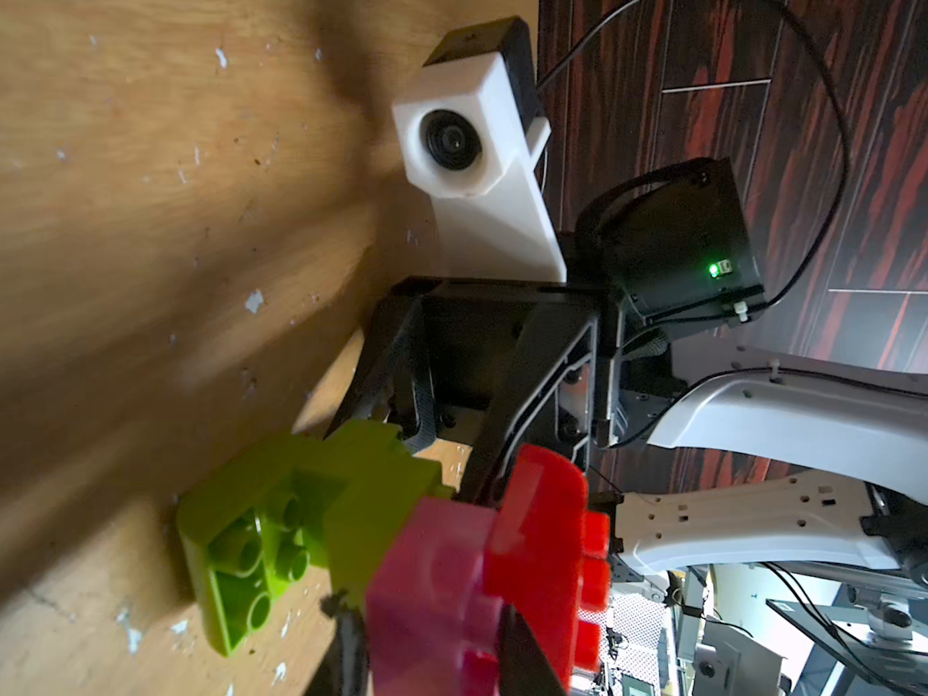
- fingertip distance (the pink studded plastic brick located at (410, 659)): 14 millimetres
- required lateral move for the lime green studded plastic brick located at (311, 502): left
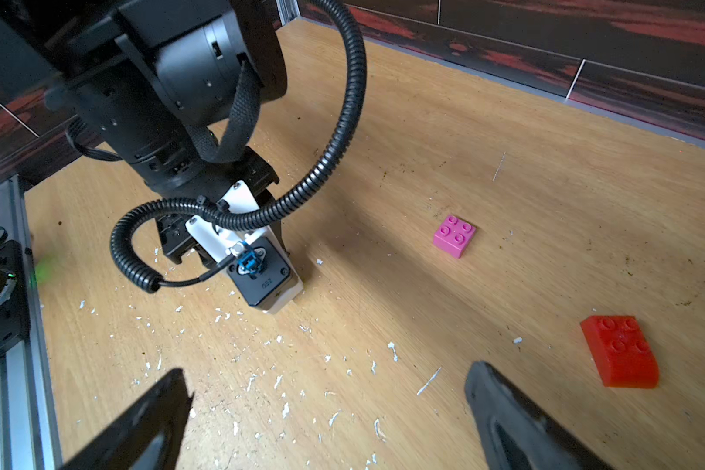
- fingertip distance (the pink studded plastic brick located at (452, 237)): 259 millimetres
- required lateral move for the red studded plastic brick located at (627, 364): right
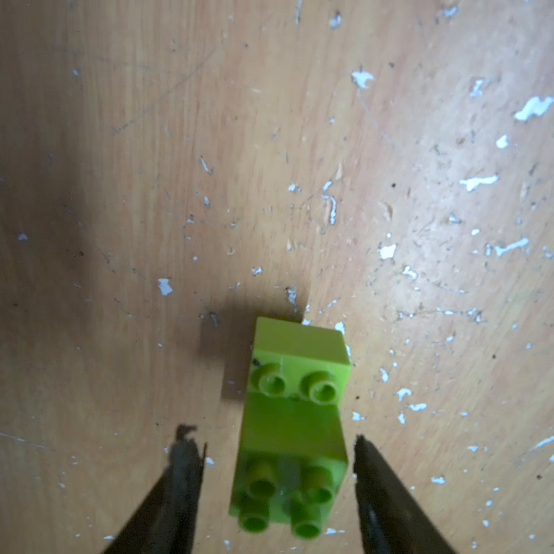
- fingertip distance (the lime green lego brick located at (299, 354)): 31 millimetres
